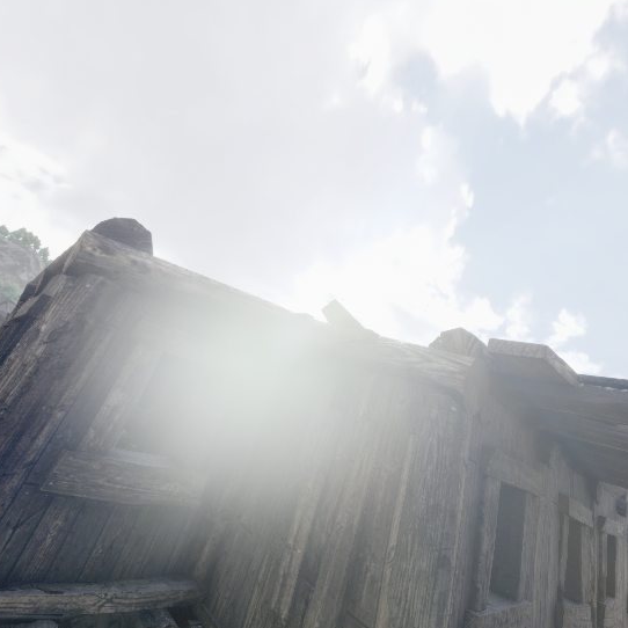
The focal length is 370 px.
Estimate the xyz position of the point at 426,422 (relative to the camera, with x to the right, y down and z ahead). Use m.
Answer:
(0.87, 0.84, 2.82)

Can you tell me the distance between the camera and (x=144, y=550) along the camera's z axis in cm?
325

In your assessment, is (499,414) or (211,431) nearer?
(499,414)

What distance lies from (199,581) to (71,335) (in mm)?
2545

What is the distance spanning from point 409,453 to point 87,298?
2.84m

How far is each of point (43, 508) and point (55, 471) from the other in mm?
297

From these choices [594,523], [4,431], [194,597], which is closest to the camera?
[4,431]

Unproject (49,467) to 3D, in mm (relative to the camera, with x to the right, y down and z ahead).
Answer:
(-2030, 1184, 2839)

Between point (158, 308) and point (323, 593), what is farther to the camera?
point (158, 308)

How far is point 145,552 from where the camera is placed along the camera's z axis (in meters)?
3.26

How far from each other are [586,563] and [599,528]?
826 millimetres

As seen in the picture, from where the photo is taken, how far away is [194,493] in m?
3.53

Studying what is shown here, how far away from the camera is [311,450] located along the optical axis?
3.47 metres

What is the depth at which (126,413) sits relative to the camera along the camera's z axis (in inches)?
126

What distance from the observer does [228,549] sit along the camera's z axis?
3.48 metres

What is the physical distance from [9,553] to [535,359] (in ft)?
12.7

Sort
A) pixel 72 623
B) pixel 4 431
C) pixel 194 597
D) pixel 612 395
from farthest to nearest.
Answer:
pixel 72 623
pixel 194 597
pixel 4 431
pixel 612 395

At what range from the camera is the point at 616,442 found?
3.12 metres

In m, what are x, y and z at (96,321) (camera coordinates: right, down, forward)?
(-1.83, 0.07, 3.13)

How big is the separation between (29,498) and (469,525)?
3.28 metres

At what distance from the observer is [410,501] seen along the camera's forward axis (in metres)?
2.60

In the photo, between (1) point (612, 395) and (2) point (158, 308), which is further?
(2) point (158, 308)

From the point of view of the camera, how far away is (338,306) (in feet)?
13.9
